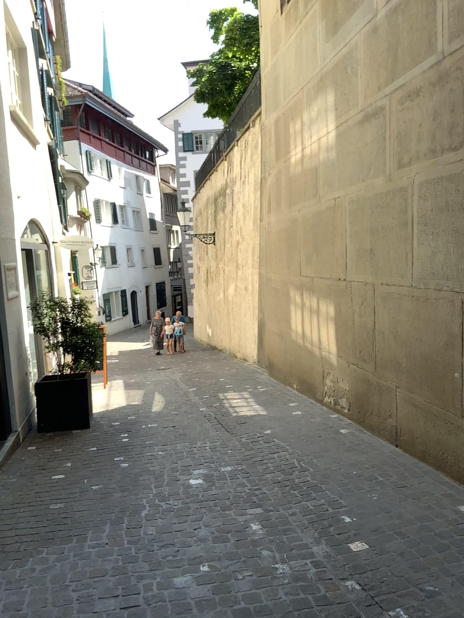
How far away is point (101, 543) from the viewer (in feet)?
10.5

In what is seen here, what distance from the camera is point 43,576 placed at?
9.31 ft

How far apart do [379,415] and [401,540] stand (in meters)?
1.99

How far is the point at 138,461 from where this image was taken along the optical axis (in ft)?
15.6

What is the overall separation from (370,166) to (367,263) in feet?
2.97

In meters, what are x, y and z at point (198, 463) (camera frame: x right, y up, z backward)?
(-0.31, -1.39, -4.59)

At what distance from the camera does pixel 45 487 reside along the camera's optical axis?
4227mm

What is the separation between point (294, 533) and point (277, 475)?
0.99 m

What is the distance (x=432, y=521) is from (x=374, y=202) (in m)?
2.78

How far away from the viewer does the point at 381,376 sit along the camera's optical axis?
4.83 m

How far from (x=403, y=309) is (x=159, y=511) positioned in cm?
252

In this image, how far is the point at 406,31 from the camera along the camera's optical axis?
4.12 meters

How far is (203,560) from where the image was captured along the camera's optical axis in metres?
2.93

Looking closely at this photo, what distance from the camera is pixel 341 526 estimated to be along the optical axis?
3.26 meters

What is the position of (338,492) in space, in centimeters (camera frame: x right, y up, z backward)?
(77, -136, -378)

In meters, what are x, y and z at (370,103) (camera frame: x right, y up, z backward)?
(1.27, 1.89, -4.79)

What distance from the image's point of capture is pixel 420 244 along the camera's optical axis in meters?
4.02
